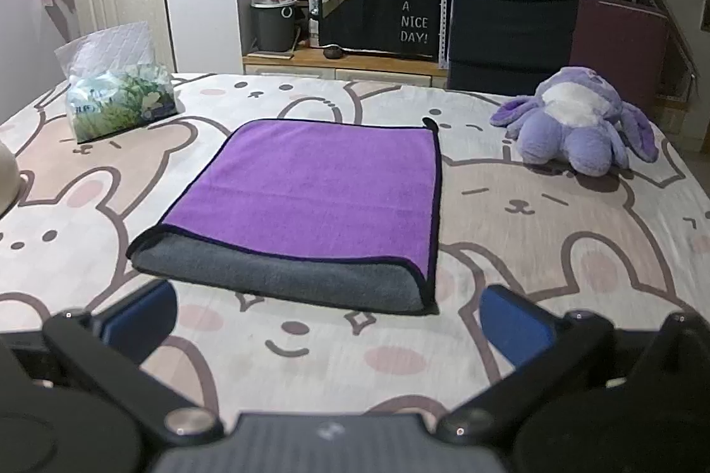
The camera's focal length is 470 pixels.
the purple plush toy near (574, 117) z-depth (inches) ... 22.3
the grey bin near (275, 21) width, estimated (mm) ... 220
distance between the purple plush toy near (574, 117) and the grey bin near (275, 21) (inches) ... 81.4
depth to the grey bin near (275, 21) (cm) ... 239.3
